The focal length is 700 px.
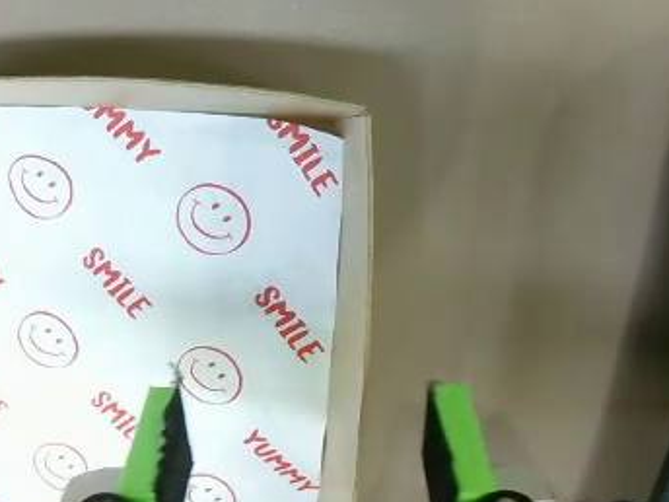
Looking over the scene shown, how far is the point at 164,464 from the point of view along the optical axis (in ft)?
0.381

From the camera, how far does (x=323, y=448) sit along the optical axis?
0.604 feet

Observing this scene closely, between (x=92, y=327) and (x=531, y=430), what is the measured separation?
0.119 metres

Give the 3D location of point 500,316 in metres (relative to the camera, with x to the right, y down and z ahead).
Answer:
(0.040, 0.016, 0.167)

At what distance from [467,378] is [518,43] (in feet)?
0.271

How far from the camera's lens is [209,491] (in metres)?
0.195

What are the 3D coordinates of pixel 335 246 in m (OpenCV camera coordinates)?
(0.000, -0.001, 0.159)

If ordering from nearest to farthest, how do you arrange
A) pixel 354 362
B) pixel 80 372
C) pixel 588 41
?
pixel 588 41
pixel 354 362
pixel 80 372

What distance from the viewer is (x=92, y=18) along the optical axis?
14.7 centimetres

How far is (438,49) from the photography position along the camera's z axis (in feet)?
0.472

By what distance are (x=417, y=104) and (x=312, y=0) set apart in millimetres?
31

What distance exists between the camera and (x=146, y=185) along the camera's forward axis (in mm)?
158

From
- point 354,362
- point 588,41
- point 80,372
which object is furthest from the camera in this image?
point 80,372

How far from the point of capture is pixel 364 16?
14.2cm

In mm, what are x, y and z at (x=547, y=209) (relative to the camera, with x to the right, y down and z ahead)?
(48, -9, 155)

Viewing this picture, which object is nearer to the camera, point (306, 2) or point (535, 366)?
point (306, 2)

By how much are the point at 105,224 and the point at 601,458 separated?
145mm

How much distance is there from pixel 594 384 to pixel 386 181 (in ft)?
0.250

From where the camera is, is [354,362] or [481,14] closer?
[481,14]

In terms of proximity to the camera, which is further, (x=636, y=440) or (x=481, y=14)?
(x=636, y=440)

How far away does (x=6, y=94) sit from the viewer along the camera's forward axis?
0.145 meters

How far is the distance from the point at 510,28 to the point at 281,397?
105 mm

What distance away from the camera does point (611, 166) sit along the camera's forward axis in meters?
0.150
